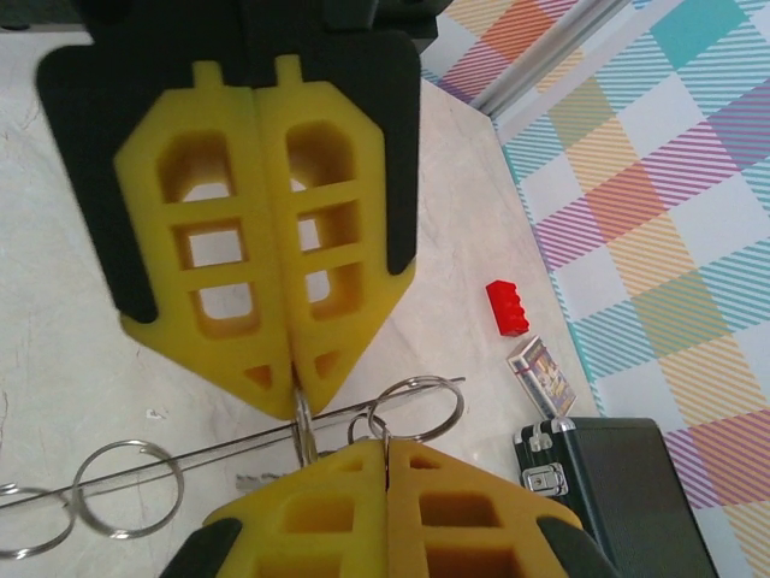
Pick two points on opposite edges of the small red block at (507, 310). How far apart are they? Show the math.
True span ≈ 6.6 cm
Edge pixels: (498, 281), (516, 334)
Span in the image = √((516 - 498)² + (334 - 281)²) = 56 px
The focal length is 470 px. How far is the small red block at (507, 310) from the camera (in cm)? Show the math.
Distance from the camera = focal length × true span / span in the image = 470 × 6.6 / 56 = 55.4 cm
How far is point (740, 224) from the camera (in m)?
0.557
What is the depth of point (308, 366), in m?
0.089
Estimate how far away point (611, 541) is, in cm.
39.2
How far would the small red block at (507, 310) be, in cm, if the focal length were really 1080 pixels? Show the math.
Distance from the camera = focal length × true span / span in the image = 1080 × 6.6 / 56 = 127.3 cm
